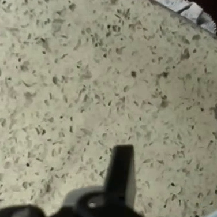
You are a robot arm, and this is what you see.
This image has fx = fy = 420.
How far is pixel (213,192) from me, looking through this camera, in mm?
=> about 245 millimetres
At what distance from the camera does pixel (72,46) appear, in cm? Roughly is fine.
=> about 26 centimetres
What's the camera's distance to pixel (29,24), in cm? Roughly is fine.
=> about 27 centimetres
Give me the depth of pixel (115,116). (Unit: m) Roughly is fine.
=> about 0.25 metres
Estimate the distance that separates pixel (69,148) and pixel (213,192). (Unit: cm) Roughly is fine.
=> about 9 centimetres
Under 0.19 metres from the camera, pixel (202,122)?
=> no
